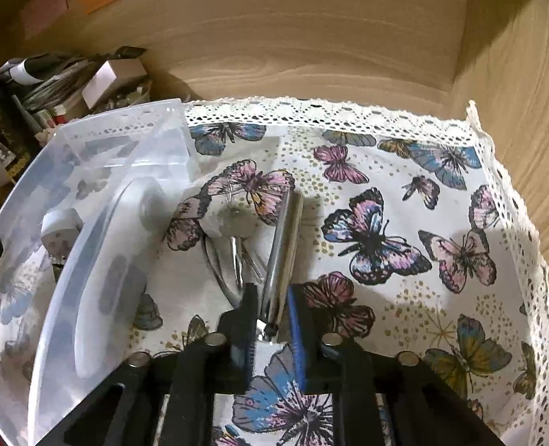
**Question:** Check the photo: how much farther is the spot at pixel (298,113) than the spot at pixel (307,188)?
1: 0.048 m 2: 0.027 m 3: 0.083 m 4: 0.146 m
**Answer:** 1

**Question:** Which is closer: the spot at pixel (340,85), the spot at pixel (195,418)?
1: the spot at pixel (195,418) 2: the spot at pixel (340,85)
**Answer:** 1

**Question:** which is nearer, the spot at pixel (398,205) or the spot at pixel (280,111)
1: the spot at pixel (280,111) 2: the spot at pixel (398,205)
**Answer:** 2

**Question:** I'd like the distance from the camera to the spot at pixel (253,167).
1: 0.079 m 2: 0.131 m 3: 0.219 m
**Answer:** 3

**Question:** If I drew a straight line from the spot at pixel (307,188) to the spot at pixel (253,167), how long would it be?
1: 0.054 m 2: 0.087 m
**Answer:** 1

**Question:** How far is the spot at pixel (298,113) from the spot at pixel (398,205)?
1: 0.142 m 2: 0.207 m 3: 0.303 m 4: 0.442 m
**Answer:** 1

